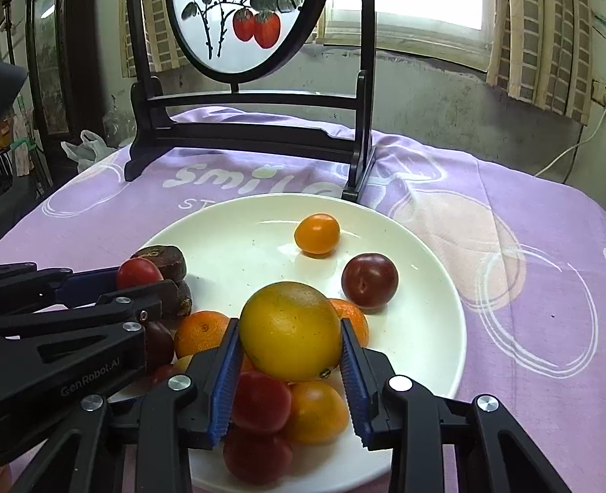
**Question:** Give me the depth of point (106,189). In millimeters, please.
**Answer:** Maybe 379 mm.

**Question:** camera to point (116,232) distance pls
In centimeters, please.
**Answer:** Depth: 29.6 cm.

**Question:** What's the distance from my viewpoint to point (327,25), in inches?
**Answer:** Approximately 30.6 in.

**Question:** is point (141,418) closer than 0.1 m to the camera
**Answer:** Yes

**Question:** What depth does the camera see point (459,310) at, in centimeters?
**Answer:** Roughly 18.1 cm from the viewpoint.

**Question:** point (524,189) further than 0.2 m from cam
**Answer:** Yes

